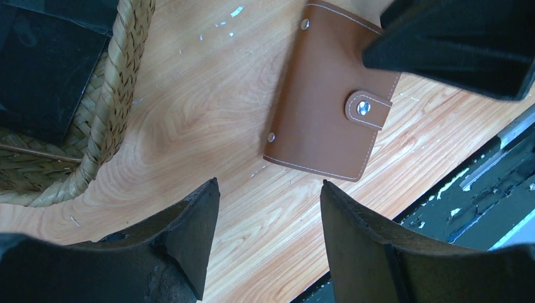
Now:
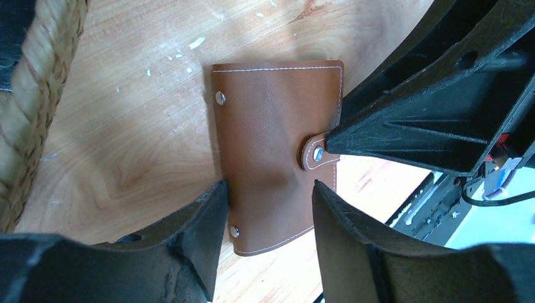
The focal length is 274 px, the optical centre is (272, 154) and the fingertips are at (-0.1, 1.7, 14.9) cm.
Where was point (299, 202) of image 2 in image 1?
[333, 144]
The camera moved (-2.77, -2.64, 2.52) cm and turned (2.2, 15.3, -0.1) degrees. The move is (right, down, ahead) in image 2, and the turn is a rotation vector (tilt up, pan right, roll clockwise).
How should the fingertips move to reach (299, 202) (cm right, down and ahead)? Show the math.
In image 1: (333, 144)
Lens distortion: small
Corrected for the turn = (333, 144) rotated by (-2.2, -15.3, 0.1) degrees = (259, 155)
Shift in y = 155 − 202 = -47 px
Pixels from centre = 155 − 154 = 1 px
Depth = (focal length × move down − pixels from centre × move ahead) / shift = (274 × (-2.64) − 1 × 2.52) / (-47) = (-723.36 − 2.52) / (-47) = -725.88 / (-47) = 15.4 cm
Right of the camera = (x − centre x) × depth / focal length = (299 − 272) × 15.4 / 274 = 1.5 cm
Down from the camera = (y − centre y) × depth / focal length = (202 − 154) × 15.4 / 274 = 2.7 cm
Offset = (right, down, depth) − fingertips = (1.5, 2.7, 15.4) − (-0.1, 1.7, 14.9) = (1.6, 1.0, 0.5) cm
Would the fingertips close on that exact spot? yes
